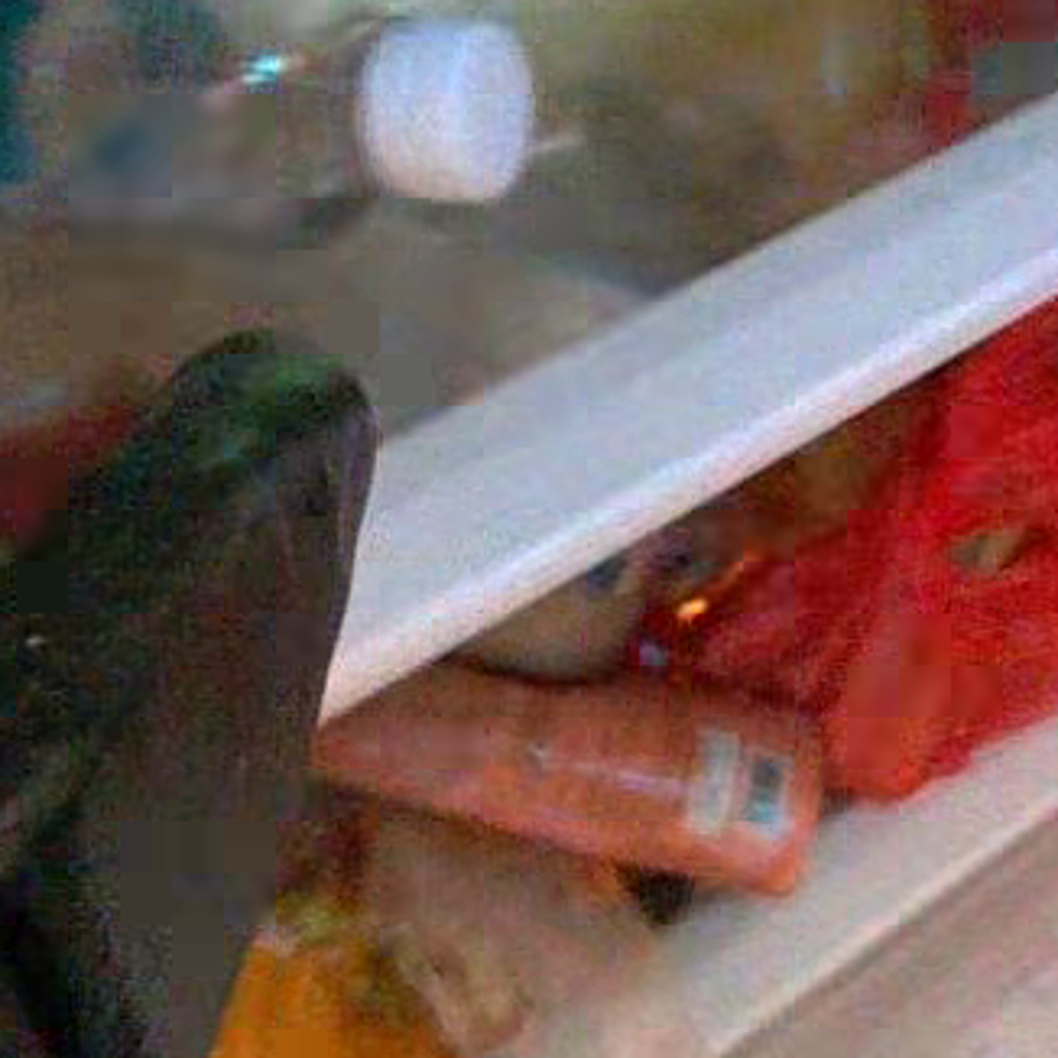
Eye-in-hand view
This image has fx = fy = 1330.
the white lid at 442,79 measured width - 2.9 cm
farther item, the bottle at 644,774 vs the white lid at 442,79 - the bottle
